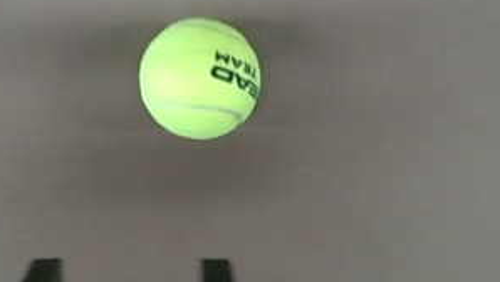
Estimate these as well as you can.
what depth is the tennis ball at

~32.7 centimetres

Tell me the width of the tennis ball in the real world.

~6.2 centimetres

